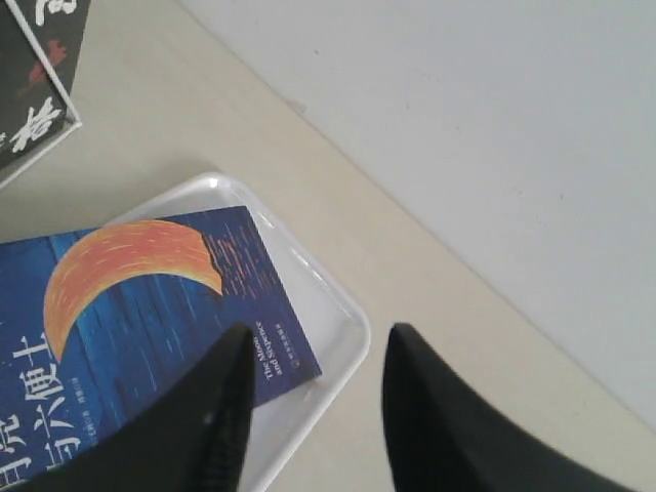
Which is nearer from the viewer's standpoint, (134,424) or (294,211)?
(134,424)

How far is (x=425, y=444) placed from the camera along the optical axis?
0.087 m

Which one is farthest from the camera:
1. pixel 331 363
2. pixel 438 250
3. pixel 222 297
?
pixel 438 250

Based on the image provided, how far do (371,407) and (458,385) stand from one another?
1.016 feet

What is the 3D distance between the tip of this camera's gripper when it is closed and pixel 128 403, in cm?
21.0

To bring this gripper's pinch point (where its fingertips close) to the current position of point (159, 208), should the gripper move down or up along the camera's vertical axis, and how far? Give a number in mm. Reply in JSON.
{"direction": "up", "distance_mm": 44}

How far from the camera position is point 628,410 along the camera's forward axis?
518 mm

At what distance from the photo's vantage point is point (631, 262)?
425mm

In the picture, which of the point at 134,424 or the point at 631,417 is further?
the point at 631,417

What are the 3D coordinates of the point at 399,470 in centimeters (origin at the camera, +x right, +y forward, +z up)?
(1.5, 10.6, -5.1)

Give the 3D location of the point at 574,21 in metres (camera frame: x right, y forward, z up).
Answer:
(0.168, 0.347, 0.139)

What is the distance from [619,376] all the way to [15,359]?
0.513 metres

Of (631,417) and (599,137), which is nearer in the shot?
(599,137)

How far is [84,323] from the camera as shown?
293 mm

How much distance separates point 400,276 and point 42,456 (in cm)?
30.5

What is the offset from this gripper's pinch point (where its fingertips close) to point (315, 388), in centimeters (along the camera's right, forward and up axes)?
(-0.8, 24.3, -8.5)

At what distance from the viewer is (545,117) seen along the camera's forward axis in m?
0.393

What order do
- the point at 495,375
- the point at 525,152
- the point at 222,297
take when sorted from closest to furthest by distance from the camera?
the point at 222,297
the point at 525,152
the point at 495,375

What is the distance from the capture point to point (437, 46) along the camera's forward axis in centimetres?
40.6

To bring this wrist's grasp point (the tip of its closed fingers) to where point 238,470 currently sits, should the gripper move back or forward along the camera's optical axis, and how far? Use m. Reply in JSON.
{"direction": "back", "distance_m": 0.018}

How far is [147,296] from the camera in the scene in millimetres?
320

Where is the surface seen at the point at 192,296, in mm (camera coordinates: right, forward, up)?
(-89, 335, -47)

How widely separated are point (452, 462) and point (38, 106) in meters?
0.338

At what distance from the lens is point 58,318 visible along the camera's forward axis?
28.8cm

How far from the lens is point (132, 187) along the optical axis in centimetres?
37.9

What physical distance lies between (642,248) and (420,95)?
8.63 inches

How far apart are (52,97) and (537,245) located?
1.329 feet
